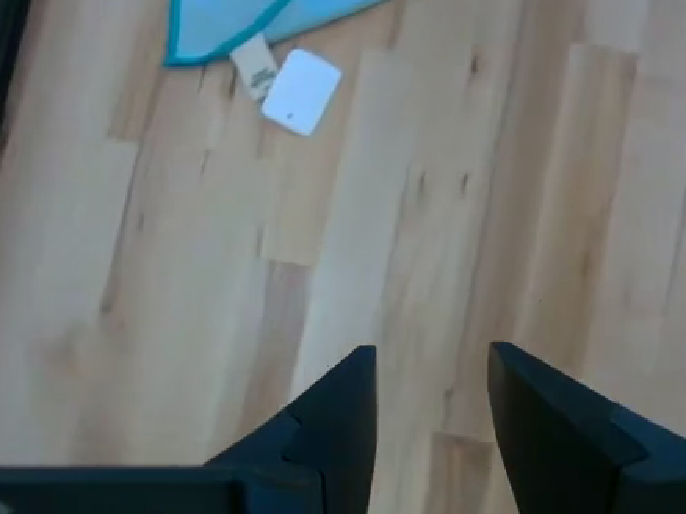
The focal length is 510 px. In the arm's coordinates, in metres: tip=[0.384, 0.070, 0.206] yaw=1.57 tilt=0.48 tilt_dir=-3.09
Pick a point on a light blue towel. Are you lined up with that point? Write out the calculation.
Light blue towel: pixel (216, 16)
Where the gripper would land: (410, 352)
Error right in the picture ≈ -0.126 m
Error up in the picture ≈ 0.218 m
Picture right, in the arm's axes = (cos(yaw), sin(yaw)) = (cos(1.57), sin(1.57)) = (0.001, 1.000)
Picture up, in the arm's axes = (-sin(yaw), cos(yaw)) = (-1.000, 0.001)
Move = error right × picture right + error up × picture up = -0.126 × (0.001, 1.000) + 0.218 × (-1.000, 0.001) = (-0.218, -0.126) m
New position = tip + move = (0.384, 0.070) + (-0.218, -0.126) = (0.166, -0.056) m
Distance to move = √((-0.218)² + (-0.126)²) = 0.252 m
Lined up (within 0.02 m)? 0.252 ≥ 0.02, so no
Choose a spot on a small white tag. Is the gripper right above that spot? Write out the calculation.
Small white tag: pixel (307, 79)
Where the gripper would land: (410, 352)
Error right in the picture ≈ -0.066 m
Error up in the picture ≈ 0.174 m
Picture right, in the arm's axes = (cos(yaw), sin(yaw)) = (cos(1.57), sin(1.57)) = (0.001, 1.000)
Picture up, in the arm's axes = (-sin(yaw), cos(yaw)) = (-1.000, 0.001)
Move = error right × picture right + error up × picture up = -0.066 × (0.001, 1.000) + 0.174 × (-1.000, 0.001) = (-0.174, -0.066) m
New position = tip + move = (0.384, 0.070) + (-0.174, -0.066) = (0.210, 0.004) m
Distance to move = √((-0.174)² + (-0.066)²) = 0.186 m
Lined up (within 0.02 m)? 0.186 ≥ 0.02, so no
